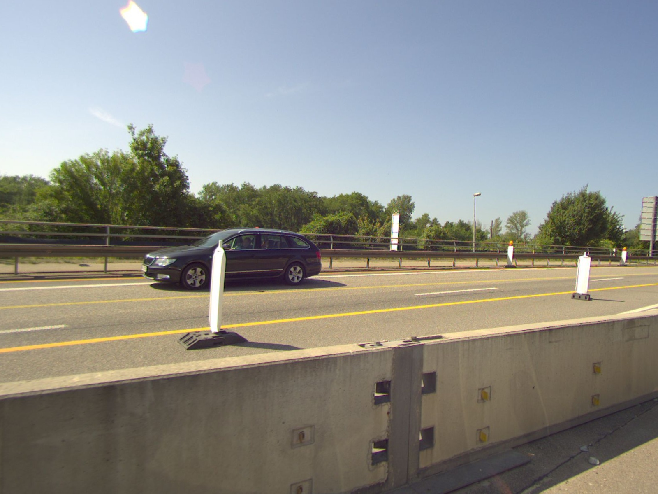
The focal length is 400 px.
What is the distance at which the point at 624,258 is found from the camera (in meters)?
35.1

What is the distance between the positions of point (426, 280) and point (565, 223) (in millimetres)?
32845

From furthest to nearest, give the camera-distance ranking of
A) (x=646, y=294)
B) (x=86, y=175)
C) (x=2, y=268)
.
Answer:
1. (x=86, y=175)
2. (x=646, y=294)
3. (x=2, y=268)

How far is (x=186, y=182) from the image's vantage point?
1848 cm

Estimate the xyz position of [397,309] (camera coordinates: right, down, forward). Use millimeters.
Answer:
(1401, 1234, 8227)

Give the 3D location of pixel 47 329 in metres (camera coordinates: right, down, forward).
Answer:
(-3.94, 1.11, 5.72)

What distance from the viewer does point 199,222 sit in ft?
59.8

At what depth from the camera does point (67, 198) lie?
15.2 metres

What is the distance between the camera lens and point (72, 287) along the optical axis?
30.1ft

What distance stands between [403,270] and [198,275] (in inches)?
368

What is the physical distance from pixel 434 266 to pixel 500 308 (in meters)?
10.4

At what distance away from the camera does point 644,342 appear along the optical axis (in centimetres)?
408

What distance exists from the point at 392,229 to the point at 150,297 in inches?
678

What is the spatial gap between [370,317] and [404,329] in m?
1.02

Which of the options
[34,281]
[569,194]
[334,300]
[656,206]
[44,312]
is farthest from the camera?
[656,206]

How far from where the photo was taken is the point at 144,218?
55.0 feet

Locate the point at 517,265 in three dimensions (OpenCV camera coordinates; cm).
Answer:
(1077, 101, 2299)

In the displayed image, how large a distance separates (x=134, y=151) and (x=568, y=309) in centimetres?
1658

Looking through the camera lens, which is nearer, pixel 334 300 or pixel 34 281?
pixel 334 300

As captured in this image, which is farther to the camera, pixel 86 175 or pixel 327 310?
pixel 86 175

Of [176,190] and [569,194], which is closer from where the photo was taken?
[176,190]

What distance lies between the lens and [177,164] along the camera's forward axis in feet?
59.7

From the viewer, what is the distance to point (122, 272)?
1193cm
